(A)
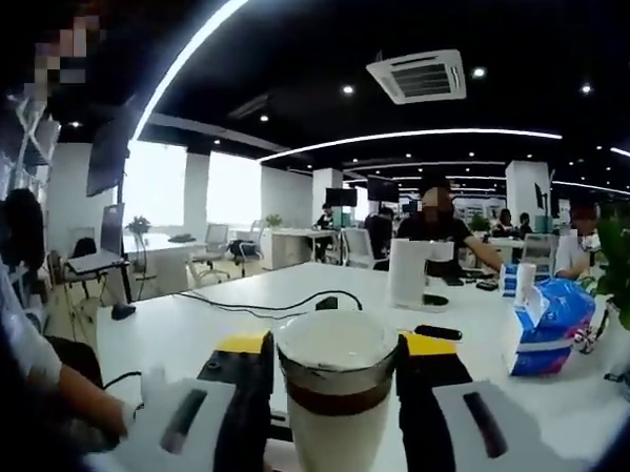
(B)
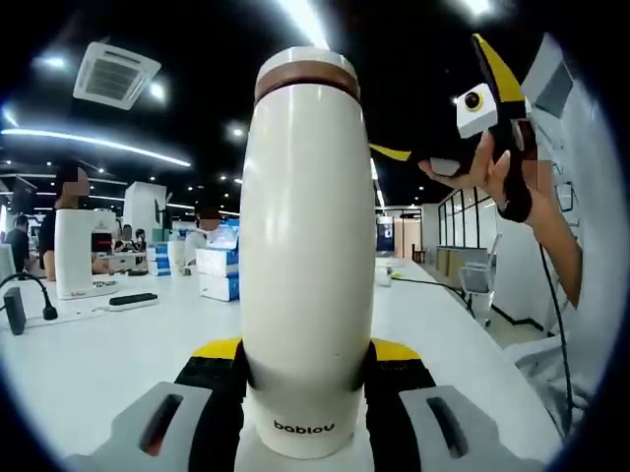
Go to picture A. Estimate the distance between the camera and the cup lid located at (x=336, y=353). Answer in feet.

0.3 feet

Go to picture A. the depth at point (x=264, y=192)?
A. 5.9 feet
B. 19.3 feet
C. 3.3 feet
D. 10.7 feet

B

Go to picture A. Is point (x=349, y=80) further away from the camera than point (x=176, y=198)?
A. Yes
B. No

B

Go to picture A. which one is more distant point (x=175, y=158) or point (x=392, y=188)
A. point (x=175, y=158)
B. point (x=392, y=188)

A

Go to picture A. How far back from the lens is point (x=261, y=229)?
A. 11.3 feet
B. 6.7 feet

A

